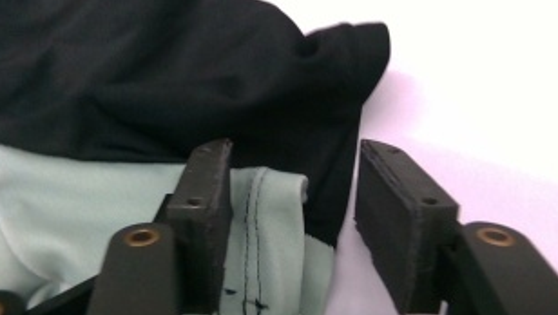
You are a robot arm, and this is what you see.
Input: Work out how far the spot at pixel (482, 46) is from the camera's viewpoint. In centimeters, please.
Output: 13.8 centimeters
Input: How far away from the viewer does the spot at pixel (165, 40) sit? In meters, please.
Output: 0.111 meters
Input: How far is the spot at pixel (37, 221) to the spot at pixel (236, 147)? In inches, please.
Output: 1.8 inches
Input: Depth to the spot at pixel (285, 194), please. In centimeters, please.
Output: 8.4 centimeters
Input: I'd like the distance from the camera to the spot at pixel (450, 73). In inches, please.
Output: 5.3 inches
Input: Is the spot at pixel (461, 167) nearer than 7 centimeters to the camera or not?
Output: no
